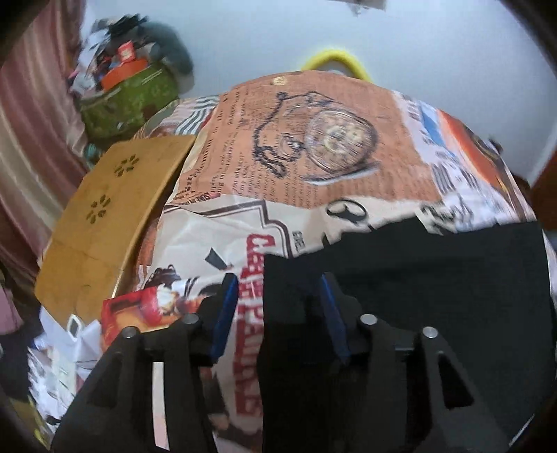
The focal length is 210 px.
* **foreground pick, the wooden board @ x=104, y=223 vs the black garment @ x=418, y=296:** black garment
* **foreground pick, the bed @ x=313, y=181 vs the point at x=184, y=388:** point at x=184, y=388
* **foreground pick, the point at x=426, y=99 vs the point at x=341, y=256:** point at x=341, y=256
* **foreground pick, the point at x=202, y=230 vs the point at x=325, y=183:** point at x=202, y=230
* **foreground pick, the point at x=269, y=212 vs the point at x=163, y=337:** point at x=163, y=337
